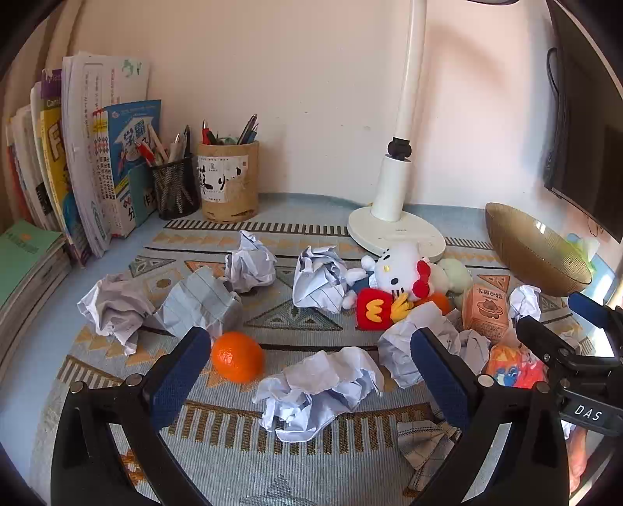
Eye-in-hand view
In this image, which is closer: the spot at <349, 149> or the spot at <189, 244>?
spot at <189, 244>
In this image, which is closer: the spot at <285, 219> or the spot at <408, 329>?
spot at <408, 329>
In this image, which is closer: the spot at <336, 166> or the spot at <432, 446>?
spot at <432, 446>
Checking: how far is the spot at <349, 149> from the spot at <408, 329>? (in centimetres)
33.1
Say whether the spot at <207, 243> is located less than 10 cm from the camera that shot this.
No
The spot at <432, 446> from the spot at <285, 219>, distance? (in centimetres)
34.9
